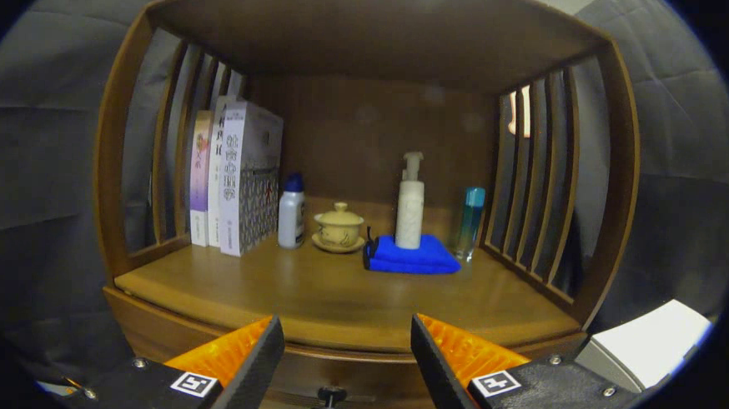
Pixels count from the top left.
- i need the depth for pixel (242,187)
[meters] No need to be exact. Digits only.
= 0.35
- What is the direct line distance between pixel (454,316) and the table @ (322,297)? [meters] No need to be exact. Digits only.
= 0.15
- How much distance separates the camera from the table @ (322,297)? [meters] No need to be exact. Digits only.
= 0.28
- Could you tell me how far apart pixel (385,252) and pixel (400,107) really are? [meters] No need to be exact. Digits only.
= 0.32
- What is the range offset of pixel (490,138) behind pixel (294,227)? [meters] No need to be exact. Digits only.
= 0.09
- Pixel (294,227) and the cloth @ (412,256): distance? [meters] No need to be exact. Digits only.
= 0.19
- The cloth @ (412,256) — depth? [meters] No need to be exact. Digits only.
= 0.39
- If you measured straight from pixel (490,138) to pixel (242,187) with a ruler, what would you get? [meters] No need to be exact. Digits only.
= 0.47
